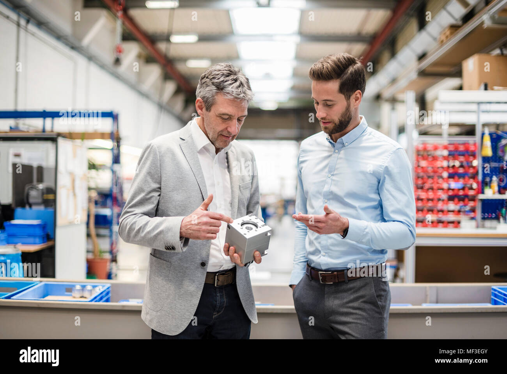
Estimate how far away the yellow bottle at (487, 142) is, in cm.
364.5
